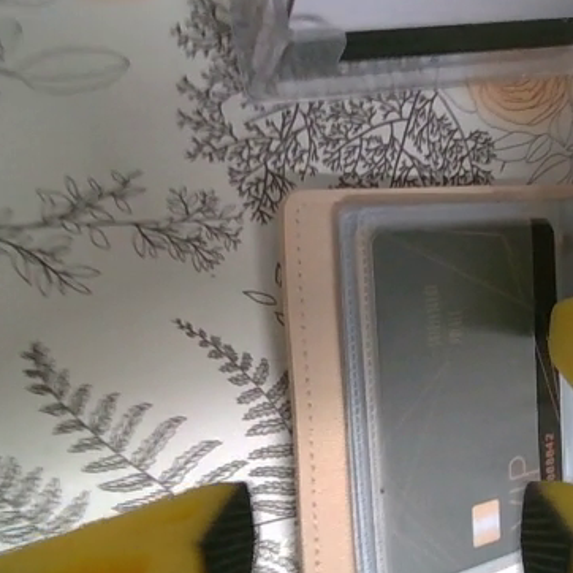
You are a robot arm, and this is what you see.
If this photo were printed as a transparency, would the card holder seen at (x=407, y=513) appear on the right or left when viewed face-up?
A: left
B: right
B: right
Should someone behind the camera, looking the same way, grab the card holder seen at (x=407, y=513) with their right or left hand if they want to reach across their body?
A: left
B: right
A: left
